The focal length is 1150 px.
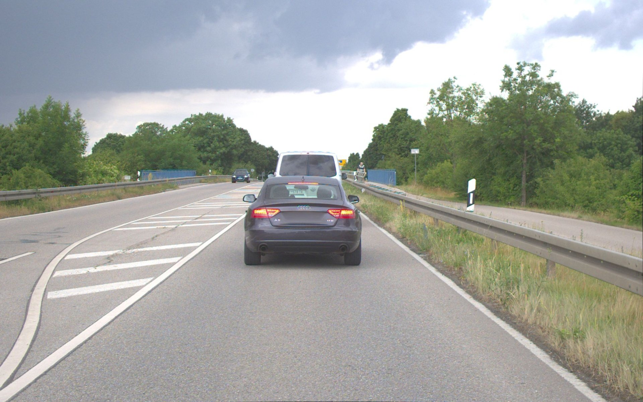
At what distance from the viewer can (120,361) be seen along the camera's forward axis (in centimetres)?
905

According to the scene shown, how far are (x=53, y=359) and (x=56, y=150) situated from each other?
53652mm

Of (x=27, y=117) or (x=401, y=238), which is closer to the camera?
(x=401, y=238)

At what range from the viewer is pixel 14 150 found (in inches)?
2267

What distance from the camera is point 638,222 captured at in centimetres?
3172

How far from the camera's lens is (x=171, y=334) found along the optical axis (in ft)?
34.1

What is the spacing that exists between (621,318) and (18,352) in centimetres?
504

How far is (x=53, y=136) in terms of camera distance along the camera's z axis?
61.2 meters

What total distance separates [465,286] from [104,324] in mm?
5457

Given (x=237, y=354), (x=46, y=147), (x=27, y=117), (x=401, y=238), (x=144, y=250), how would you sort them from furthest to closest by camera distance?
(x=27, y=117), (x=46, y=147), (x=401, y=238), (x=144, y=250), (x=237, y=354)

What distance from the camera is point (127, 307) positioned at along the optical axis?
489 inches

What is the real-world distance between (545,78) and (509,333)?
37539 millimetres

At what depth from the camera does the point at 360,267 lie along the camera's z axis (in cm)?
1754

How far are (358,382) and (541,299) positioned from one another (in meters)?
3.97

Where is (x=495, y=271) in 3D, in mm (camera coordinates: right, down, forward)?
(2175, 911, 14170)

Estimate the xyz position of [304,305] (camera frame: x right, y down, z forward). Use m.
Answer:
(-0.16, 1.19, 12.66)

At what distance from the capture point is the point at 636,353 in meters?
8.53

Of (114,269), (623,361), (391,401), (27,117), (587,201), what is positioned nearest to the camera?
(391,401)

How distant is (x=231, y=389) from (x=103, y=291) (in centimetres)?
638

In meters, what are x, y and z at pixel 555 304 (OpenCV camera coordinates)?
(2.34, 1.06, 11.40)

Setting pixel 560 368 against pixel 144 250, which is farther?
pixel 144 250

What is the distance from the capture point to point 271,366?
8802mm
